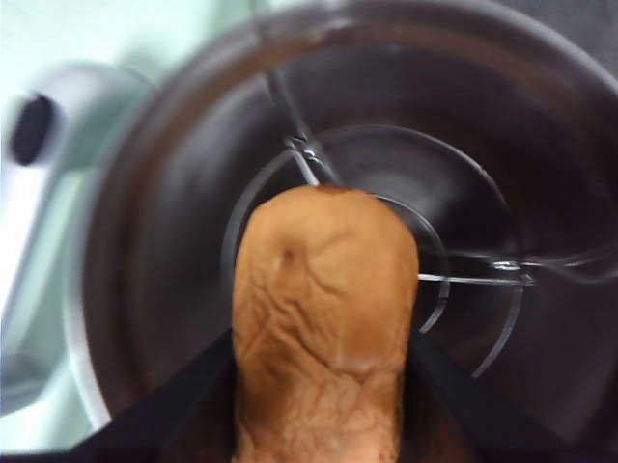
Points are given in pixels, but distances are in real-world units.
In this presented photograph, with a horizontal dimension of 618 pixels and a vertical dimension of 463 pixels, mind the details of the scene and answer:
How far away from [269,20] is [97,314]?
101 millimetres

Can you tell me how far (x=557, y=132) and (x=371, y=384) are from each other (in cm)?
10.5

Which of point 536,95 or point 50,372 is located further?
point 50,372

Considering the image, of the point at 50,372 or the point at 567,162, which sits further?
the point at 50,372

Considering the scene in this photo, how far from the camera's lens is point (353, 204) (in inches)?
3.74

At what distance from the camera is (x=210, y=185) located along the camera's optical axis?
15.4cm

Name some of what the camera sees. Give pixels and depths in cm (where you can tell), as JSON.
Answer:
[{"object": "steel rack", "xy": [463, 269]}, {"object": "orange-brown potato", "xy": [326, 318], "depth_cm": 8.8}]

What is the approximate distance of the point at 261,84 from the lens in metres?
0.144

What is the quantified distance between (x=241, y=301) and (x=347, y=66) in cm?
8.9

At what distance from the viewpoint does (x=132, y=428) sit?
72 mm

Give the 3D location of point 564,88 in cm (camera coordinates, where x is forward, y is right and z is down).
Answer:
(13.2, 7.5, -4.3)

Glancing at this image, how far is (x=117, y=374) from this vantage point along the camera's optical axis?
12.4cm

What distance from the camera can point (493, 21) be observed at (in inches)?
5.10

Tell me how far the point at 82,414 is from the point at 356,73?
0.195 meters

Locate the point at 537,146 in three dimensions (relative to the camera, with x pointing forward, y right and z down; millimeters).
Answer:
(145, 73, -28)

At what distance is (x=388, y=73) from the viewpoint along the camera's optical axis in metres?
0.145

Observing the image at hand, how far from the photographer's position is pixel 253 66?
5.52 inches

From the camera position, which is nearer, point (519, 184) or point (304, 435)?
point (304, 435)
